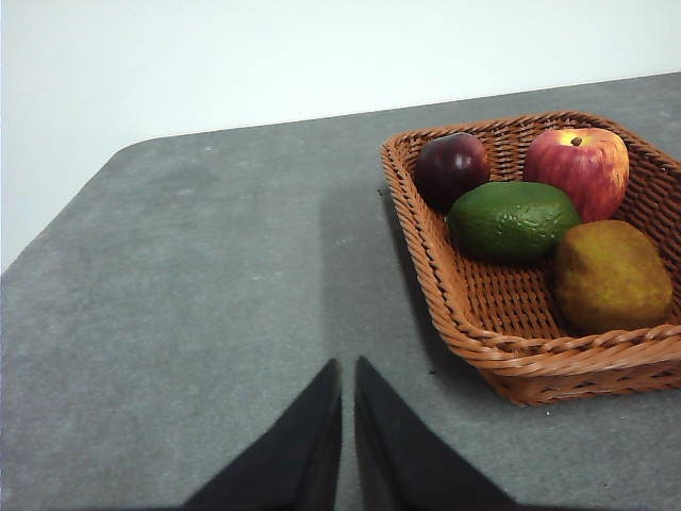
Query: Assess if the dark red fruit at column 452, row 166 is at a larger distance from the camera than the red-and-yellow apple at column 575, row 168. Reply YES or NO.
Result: YES
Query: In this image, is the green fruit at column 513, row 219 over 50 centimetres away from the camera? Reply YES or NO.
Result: NO
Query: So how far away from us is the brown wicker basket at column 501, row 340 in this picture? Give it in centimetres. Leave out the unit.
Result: 21.6
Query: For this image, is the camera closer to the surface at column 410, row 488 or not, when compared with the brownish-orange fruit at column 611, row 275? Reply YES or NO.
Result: YES
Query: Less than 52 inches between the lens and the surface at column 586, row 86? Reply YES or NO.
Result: YES
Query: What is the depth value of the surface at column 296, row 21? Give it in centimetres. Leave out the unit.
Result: 63.4
